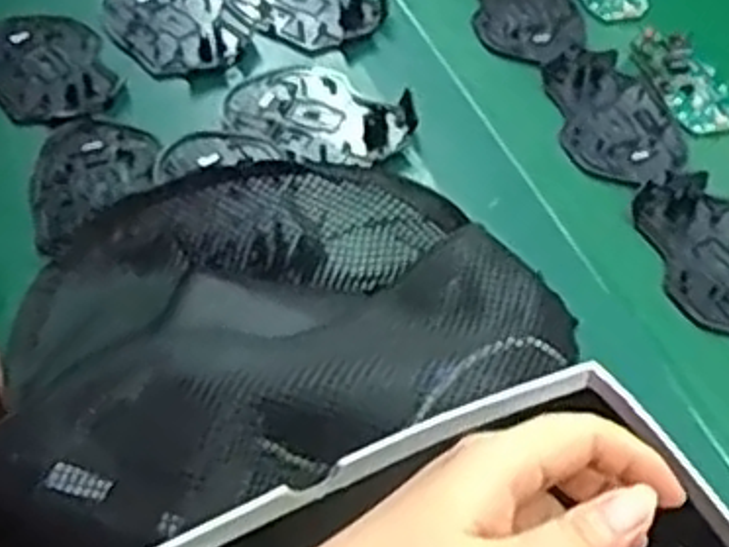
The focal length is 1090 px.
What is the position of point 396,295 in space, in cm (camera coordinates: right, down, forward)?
(1.7, 1.0, 52.2)

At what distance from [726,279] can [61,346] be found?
34.6 centimetres

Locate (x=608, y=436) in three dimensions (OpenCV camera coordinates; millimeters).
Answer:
(82, 54, 358)

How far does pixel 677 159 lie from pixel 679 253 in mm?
81

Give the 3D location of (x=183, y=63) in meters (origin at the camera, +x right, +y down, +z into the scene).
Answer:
(-0.112, -0.133, 0.700)

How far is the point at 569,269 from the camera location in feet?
1.90

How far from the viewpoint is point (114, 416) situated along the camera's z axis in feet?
1.57

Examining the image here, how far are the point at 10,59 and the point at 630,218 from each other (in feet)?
1.29

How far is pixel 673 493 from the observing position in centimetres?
36.5

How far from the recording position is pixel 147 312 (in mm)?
558

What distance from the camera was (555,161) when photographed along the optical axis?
63.1cm

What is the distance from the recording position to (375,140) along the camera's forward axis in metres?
0.65

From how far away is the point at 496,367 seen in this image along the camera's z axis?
0.48 meters

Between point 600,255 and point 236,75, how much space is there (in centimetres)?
26.2

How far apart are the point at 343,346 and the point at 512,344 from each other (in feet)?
0.25

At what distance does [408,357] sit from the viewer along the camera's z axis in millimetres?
489

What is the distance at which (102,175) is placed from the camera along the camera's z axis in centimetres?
64.2
